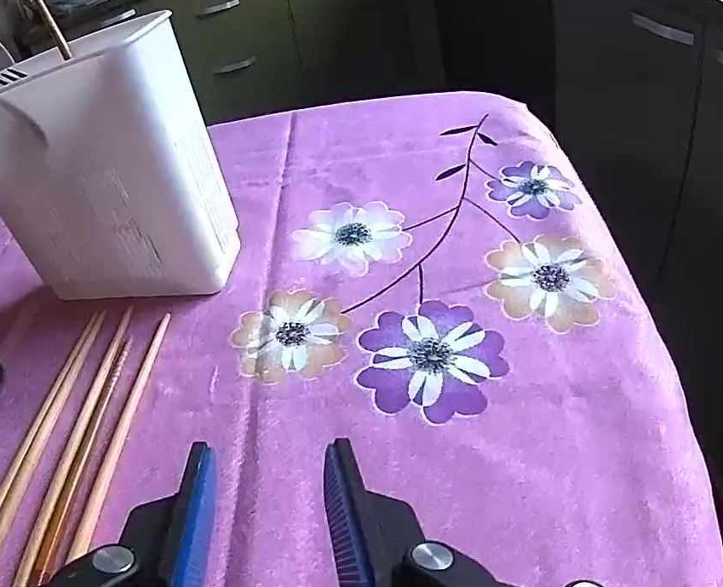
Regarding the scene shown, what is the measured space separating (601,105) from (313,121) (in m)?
0.68

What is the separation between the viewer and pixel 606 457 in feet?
0.64

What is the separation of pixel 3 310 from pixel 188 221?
0.19 m

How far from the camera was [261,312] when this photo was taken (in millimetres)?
284

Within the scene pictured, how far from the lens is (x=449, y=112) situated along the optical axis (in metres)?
0.44

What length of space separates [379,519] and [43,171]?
251mm

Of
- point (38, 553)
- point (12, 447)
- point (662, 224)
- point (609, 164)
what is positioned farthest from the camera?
point (609, 164)

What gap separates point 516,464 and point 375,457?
5.9 cm

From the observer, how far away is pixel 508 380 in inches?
9.12

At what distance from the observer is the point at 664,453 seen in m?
0.19

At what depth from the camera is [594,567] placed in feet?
0.54

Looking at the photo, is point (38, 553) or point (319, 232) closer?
point (38, 553)

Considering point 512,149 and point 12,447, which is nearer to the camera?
point 12,447

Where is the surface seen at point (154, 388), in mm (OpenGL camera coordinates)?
(-106, -49, -253)

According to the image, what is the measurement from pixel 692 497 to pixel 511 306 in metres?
0.13

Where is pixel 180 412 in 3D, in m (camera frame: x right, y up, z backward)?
(-0.087, -0.058, -0.240)

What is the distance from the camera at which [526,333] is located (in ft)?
0.82

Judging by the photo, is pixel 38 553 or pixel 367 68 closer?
pixel 38 553

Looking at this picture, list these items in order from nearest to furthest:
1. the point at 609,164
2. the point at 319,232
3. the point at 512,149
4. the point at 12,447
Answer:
the point at 12,447, the point at 319,232, the point at 512,149, the point at 609,164

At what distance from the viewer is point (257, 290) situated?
298 mm

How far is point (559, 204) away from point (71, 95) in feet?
0.94

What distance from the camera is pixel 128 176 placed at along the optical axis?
240 millimetres

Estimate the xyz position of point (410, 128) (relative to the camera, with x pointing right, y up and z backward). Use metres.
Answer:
(0.044, 0.138, -0.425)
